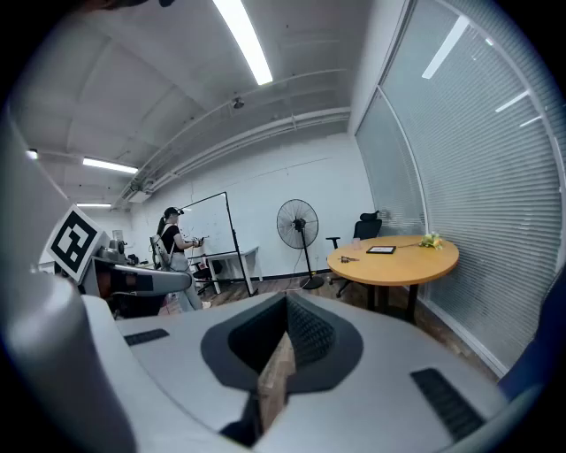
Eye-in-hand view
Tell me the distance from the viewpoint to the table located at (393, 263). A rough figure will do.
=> 0.6 m
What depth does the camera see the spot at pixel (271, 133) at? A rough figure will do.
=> 2.0 m
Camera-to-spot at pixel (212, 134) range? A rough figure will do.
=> 2.3 m
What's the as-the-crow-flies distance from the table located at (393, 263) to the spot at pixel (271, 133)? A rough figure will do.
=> 2.5 m
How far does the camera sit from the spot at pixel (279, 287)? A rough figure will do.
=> 2.2 m
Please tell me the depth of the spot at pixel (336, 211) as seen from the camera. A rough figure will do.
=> 2.2 m
